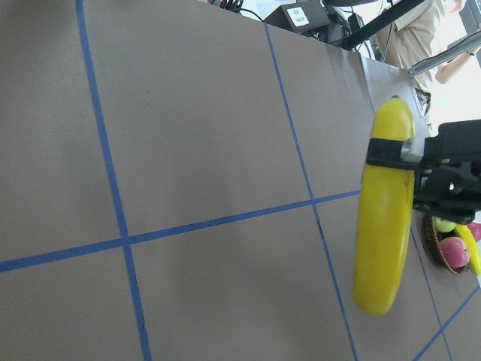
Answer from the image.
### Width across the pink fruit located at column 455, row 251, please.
about 61mm

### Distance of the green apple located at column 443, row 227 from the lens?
about 1003mm

